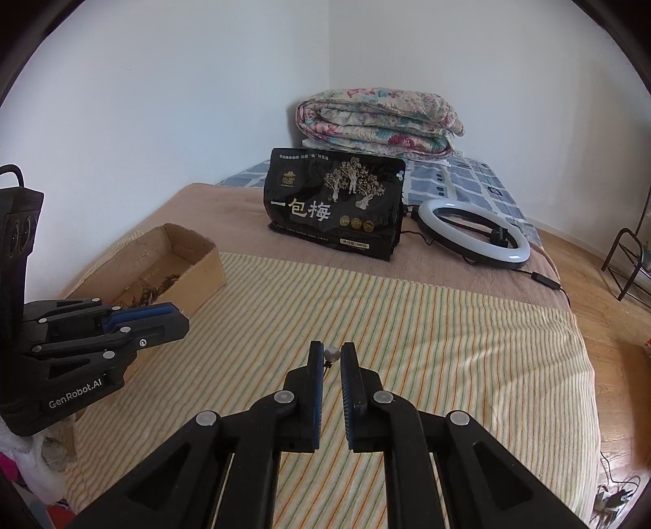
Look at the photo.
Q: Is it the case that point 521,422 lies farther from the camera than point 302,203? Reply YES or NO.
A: NO
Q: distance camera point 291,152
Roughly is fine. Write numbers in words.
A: thirty-seven centimetres
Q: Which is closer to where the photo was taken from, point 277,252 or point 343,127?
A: point 277,252
